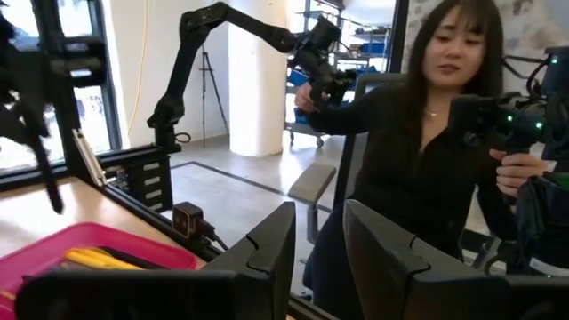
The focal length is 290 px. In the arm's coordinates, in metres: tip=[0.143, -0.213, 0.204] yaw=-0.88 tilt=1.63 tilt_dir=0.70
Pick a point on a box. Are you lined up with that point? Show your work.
Box: at (134, 244)
Going straight down, the gripper lands: below the picture
Offset right in the picture: about -0.220 m
Offset up in the picture: about 0.261 m
Picture right, in the arm's axes = (cos(yaw), sin(yaw)) = (cos(-0.88), sin(-0.88)) = (0.637, -0.771)
Picture up, in the arm's axes = (-sin(yaw), cos(yaw)) = (0.771, 0.637)
Move = offset right * picture right + offset up * picture up = -0.220 * (0.637, -0.771) + 0.261 * (0.771, 0.637) = (0.061, 0.336) m
Target = tip + move = (0.143, -0.213) + (0.061, 0.336) = (0.204, 0.123) m
Distance to move = sqrt(0.061^2 + 0.336^2) = 0.341 m
Lined up (within 0.02 m)? 0.341 >= 0.02, so no
